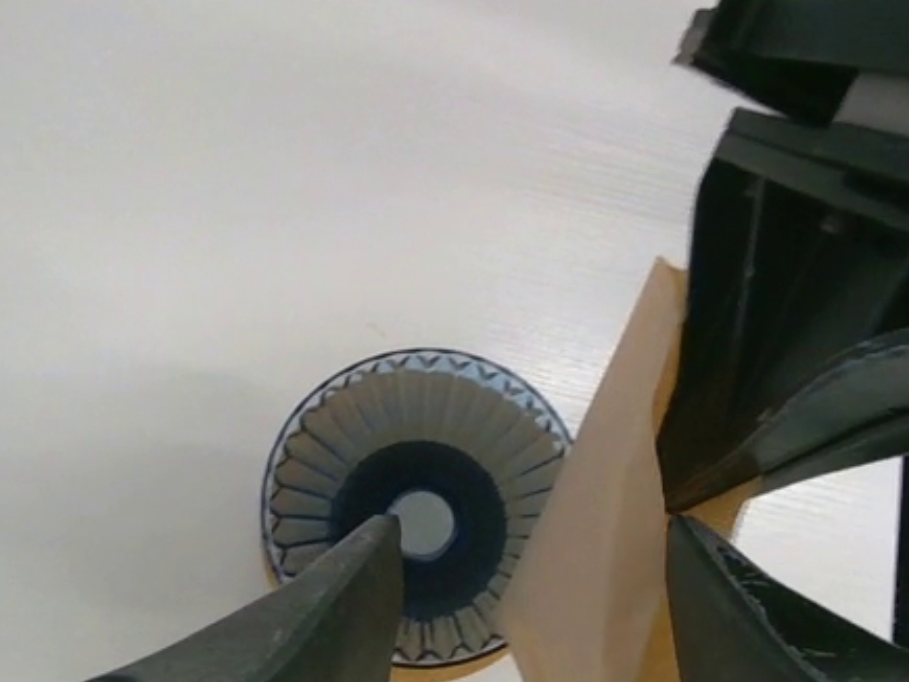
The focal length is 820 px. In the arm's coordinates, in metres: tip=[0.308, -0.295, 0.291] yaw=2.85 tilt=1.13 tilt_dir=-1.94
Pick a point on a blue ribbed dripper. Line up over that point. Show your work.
Blue ribbed dripper: pixel (331, 478)
Going straight down, the gripper lands at: (472, 591)
Offset right in the image ≈ -0.050 m
Offset up in the image ≈ 0.034 m
Image right, in the arm's axes = (cos(yaw), sin(yaw)) = (cos(2.85), sin(2.85)) = (-0.958, 0.287)
Image up, in the arm's axes = (-sin(yaw), cos(yaw)) = (-0.287, -0.958)
Move = offset right × image right + offset up × image up = -0.050 × (-0.958, 0.287) + 0.034 × (-0.287, -0.958) = (0.038, -0.047) m
New position = tip + move = (0.308, -0.295) + (0.038, -0.047) = (0.346, -0.342) m
Distance to move = √(0.038² + (-0.047)²) = 0.060 m
Lined up before moving (within 0.02 m)? 0.060 ≥ 0.02, so no
